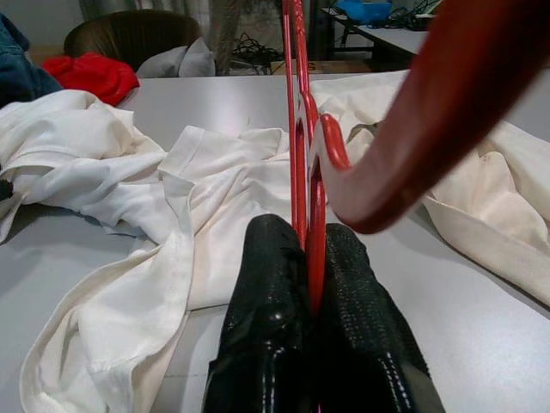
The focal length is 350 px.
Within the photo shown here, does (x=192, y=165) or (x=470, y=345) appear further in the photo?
(x=192, y=165)

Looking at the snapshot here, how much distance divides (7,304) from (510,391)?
0.918 feet

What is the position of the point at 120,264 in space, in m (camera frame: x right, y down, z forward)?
(-0.098, 0.039, 0.221)

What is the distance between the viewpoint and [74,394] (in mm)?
163

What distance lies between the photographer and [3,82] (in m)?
0.389

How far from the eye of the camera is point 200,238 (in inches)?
10.27

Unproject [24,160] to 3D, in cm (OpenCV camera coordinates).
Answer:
(-19.5, -3.4, 27.0)

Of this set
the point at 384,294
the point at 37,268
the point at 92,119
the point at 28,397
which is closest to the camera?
the point at 384,294

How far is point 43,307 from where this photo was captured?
0.204m

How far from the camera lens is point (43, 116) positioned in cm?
29.1

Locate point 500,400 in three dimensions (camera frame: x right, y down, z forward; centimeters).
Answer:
(10.8, 9.3, 16.5)

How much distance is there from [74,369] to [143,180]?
5.76 inches

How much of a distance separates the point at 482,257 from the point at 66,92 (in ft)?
1.287

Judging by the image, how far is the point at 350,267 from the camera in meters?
0.068

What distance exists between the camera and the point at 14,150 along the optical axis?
267mm

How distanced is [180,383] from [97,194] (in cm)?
16.4

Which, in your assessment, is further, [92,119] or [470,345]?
[92,119]

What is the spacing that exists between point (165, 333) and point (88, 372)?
0.040 m

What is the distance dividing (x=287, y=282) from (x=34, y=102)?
0.337 metres

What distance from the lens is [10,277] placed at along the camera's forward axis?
8.90 inches

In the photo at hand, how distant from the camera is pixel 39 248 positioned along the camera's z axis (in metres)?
0.250

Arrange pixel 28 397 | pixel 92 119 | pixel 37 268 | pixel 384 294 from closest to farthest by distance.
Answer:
pixel 384 294 < pixel 28 397 < pixel 37 268 < pixel 92 119

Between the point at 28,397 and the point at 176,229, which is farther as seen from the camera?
the point at 176,229
